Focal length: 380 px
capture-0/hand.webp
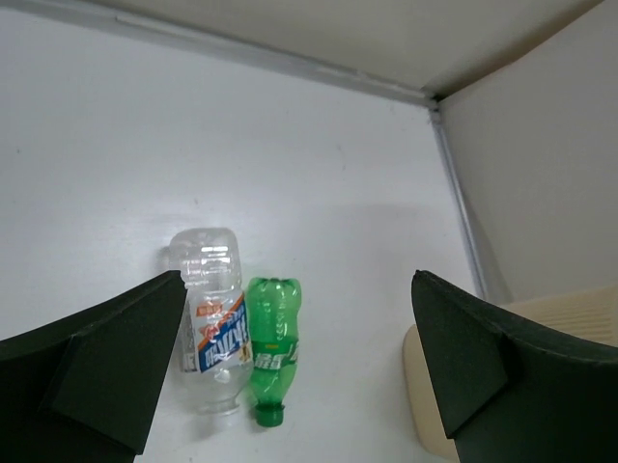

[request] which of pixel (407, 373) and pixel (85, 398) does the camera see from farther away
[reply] Pixel (407, 373).
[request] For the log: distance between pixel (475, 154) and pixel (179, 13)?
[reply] 60.1 cm.
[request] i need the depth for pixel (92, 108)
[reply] 40.9 cm.
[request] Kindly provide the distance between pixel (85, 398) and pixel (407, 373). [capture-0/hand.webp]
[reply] 52.5 cm.
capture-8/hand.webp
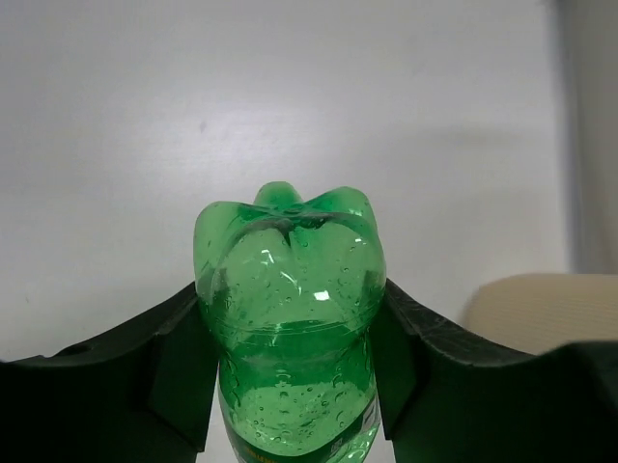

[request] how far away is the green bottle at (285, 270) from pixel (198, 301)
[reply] 3.0 cm.
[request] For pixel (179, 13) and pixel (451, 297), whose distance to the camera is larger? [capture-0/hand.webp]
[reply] Pixel (179, 13).
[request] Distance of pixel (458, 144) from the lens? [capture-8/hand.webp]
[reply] 40.7 cm.
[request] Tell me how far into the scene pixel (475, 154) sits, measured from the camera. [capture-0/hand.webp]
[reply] 78.0 cm.
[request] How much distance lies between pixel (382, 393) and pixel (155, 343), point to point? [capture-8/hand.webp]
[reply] 6.7 cm.
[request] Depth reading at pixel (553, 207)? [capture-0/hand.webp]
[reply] 67.0 cm.
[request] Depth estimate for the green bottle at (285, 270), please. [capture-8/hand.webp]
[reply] 10.1 cm.
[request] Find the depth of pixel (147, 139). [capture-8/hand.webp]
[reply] 28.3 cm.
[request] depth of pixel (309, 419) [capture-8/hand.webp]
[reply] 11.3 cm.
